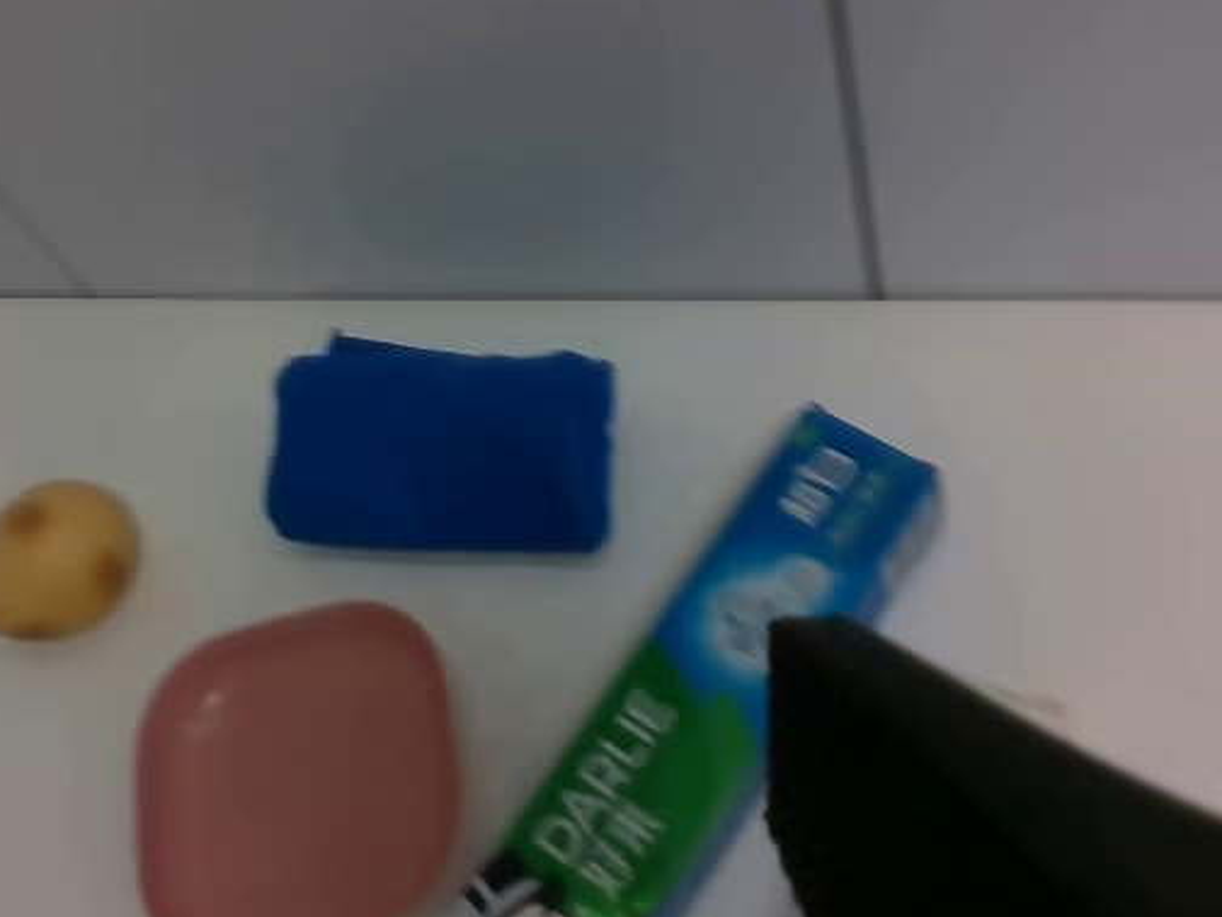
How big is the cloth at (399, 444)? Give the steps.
Actual span ≈ 15.0 cm
Edge pixels: (276, 434), (610, 462)
Span in pixels = √((610 − 276)² + (462 − 434)²) = 335 px
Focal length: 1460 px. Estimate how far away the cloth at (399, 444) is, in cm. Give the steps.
Depth = focal length × actual span ÷ span in pixels = 1460 × 15.0 ÷ 335 = 65.4 cm
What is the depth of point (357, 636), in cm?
62.4
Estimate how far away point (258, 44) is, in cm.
57.4
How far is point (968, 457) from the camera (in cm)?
60.9
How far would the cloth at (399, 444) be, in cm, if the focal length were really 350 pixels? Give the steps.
Depth = focal length × actual span ÷ span in pixels = 350 × 15.0 ÷ 335 = 15.7 cm
